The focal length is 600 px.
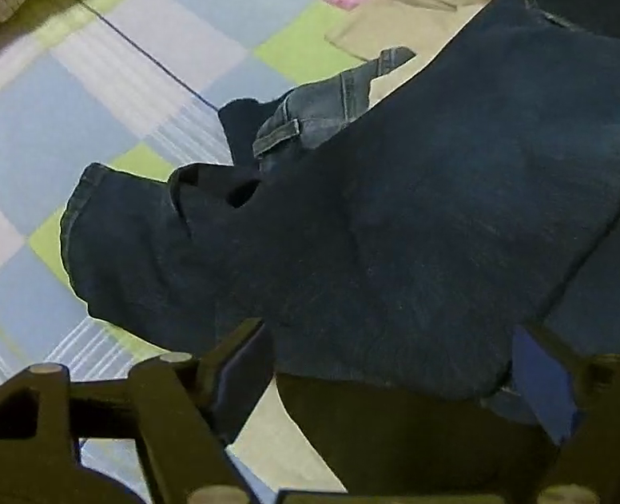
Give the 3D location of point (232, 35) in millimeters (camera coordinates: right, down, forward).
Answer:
(-79, -207, 550)

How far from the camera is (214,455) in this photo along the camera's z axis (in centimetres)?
7.6

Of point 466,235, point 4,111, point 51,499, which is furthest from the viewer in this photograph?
point 4,111

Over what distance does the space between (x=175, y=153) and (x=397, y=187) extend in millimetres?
244

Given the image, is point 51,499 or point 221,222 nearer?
point 51,499

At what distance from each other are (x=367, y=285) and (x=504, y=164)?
0.095 metres

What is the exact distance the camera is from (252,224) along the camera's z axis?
33.7 centimetres

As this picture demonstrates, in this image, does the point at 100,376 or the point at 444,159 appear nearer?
the point at 444,159

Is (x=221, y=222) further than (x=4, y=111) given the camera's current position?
No

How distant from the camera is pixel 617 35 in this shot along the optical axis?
0.309 metres

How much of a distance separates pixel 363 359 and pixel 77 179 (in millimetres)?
317

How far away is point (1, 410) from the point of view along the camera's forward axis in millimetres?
86

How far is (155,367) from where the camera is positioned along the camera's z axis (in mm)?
102

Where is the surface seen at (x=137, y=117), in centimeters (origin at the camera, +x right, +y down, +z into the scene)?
(-15.7, -11.8, 51.3)

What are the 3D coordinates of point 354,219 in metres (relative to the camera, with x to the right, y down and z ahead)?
(0.024, -0.018, 0.328)

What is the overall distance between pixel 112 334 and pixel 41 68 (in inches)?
11.33

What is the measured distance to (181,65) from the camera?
53.5cm

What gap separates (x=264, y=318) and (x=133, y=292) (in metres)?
0.125

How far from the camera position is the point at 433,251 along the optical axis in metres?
0.284

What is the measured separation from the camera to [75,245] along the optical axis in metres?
0.415

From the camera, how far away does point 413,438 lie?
0.946ft

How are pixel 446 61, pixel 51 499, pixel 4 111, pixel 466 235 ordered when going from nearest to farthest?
pixel 51 499 → pixel 466 235 → pixel 446 61 → pixel 4 111

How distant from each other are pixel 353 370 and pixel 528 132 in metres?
0.148
